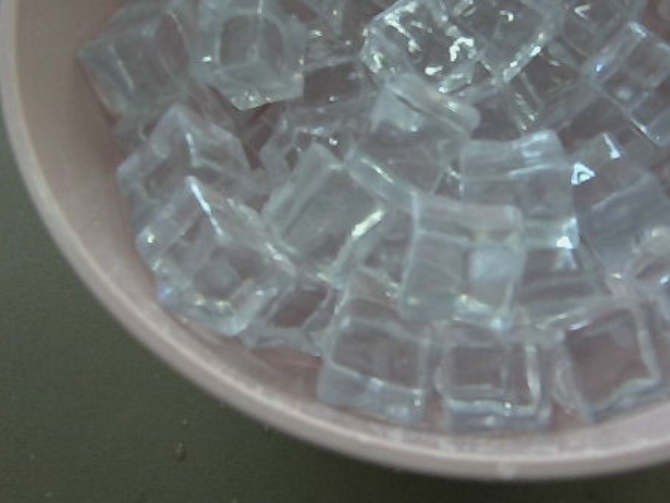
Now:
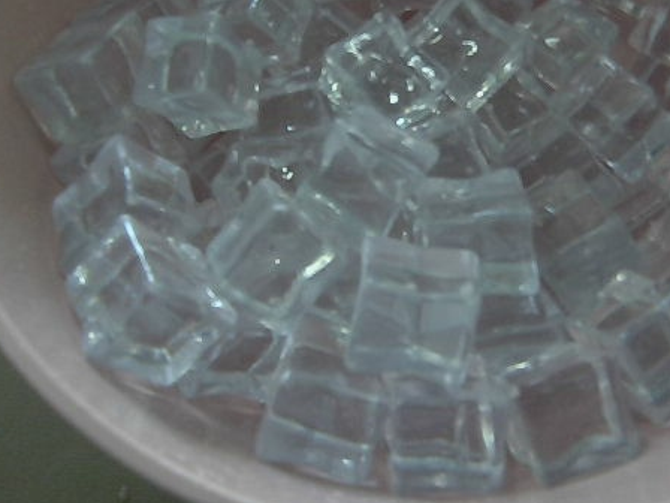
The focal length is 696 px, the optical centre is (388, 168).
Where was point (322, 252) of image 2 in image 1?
[373, 210]
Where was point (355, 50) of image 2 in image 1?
[396, 21]
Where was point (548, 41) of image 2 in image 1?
[578, 10]
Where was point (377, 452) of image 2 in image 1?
[428, 399]
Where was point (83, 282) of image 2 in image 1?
[151, 241]
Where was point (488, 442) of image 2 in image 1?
[533, 388]
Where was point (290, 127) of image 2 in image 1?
[333, 98]
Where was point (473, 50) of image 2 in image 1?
[509, 19]
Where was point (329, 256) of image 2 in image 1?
[379, 214]
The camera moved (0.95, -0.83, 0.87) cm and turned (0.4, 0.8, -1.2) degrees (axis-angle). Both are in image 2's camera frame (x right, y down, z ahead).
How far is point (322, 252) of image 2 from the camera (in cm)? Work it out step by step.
In image 1: (373, 210)
Lens distortion: small
Without the rotation = (373, 210) rotated by (-0.4, -0.8, 1.2) degrees = (362, 214)
Parallax in x = 362 - 322 = 40 px
Pixels from centre = 362 - 388 = -26 px
Depth = (focal length * move right - pixels from centre * move ahead) / parallax = (696 * 0.95 - (-26) * 0.87) / 40 = (661.2 - (-22.62)) / 40 = 683.82 / 40 = 17.1 cm
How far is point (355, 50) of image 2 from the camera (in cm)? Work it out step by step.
In image 1: (396, 21)
Lens distortion: small
Without the rotation = (396, 21) rotated by (-0.4, -0.8, 1.2) degrees = (389, 26)
Parallax in x = 389 - 355 = 34 px
Pixels from centre = 389 - 388 = 1 px
Depth = (focal length * move right - pixels from centre * move ahead) / parallax = (696 * 0.95 - 1 * 0.87) / 34 = (661.2 - 0.87) / 34 = 660.33 / 34 = 19.4 cm
